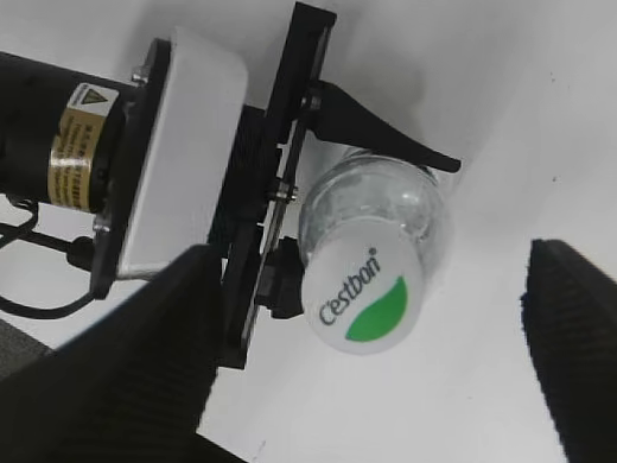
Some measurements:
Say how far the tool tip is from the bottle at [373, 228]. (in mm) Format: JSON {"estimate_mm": 34}
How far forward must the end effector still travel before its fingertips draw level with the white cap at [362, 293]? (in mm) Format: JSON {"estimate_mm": 22}
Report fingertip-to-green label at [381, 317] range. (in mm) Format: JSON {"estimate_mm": 31}
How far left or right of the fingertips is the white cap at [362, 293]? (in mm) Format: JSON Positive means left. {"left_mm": 3}
